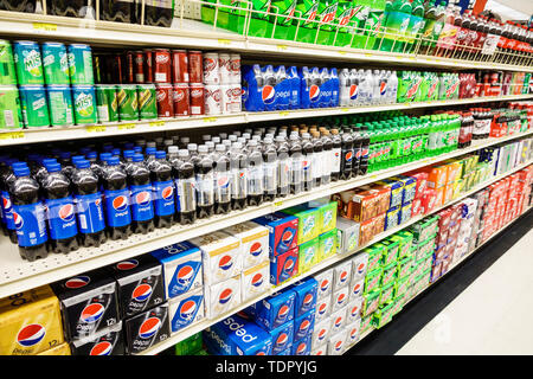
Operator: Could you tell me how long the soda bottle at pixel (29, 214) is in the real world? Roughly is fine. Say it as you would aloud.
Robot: twenty-seven centimetres
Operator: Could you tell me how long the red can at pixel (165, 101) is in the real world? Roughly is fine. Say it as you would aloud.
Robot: eleven centimetres
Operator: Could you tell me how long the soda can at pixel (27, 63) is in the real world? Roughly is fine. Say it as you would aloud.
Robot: twelve centimetres
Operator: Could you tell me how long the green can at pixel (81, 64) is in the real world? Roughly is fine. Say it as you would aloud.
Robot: eleven centimetres
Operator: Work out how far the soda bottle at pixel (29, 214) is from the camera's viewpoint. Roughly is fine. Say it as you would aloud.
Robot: one hundred seventeen centimetres
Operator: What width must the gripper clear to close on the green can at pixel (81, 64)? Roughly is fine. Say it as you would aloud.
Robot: six centimetres
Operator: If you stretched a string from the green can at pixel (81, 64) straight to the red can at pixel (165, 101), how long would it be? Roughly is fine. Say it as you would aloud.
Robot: twenty-eight centimetres
